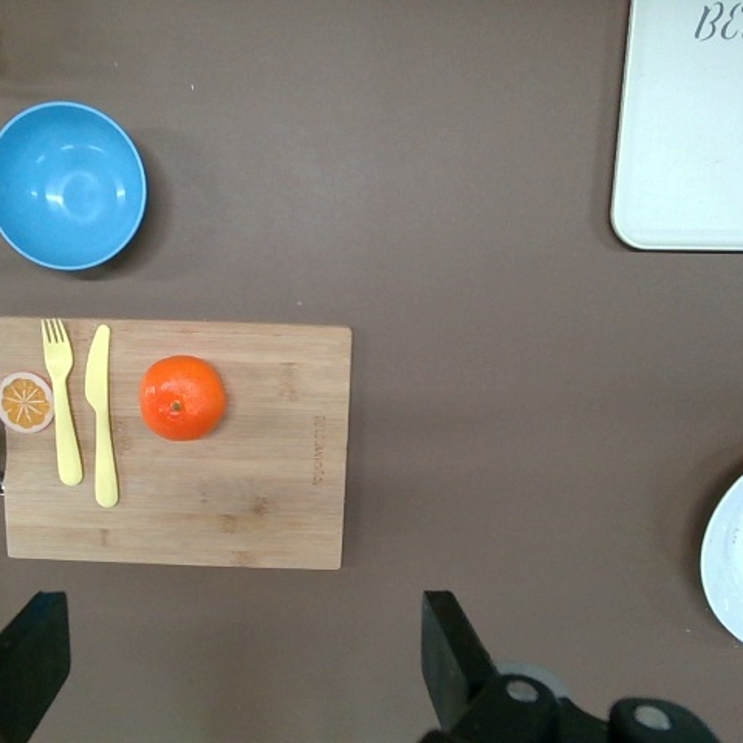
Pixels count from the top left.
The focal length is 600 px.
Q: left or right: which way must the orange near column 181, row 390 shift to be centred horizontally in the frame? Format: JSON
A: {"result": "right"}
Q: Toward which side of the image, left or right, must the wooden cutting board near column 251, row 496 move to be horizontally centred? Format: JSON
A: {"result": "right"}
